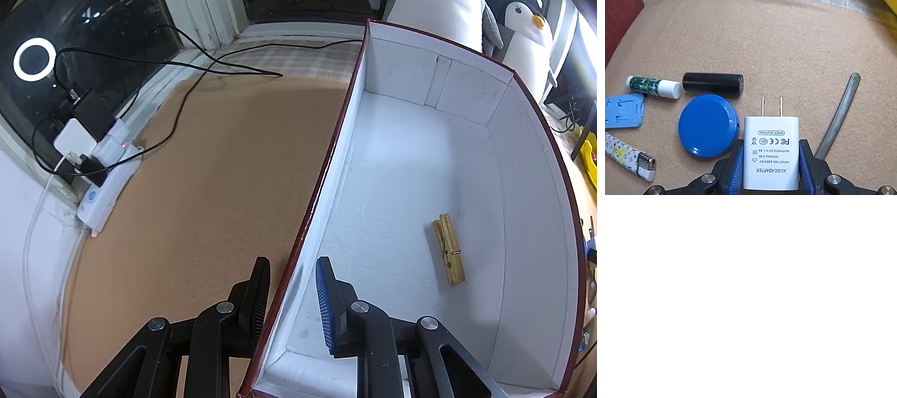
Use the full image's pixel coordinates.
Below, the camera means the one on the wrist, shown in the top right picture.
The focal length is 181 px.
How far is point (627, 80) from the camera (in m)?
0.145
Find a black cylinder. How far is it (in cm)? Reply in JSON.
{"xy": [713, 83], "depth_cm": 13.9}
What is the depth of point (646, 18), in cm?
19.9
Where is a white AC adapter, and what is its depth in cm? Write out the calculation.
Pixel: (771, 155)
Endpoints: (743, 146), (798, 147)
Size in pixels = √((798 − 743)² + (147 − 146)²) = 55 px
Real size ≈ 3.4 cm
Distance = focal length × real size ÷ size in pixels = 181 × 3.4 ÷ 55 = 11.2 cm
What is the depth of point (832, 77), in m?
0.152
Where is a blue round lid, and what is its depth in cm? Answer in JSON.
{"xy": [708, 126], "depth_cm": 12.7}
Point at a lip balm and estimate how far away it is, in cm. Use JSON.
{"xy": [652, 86], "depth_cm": 14.1}
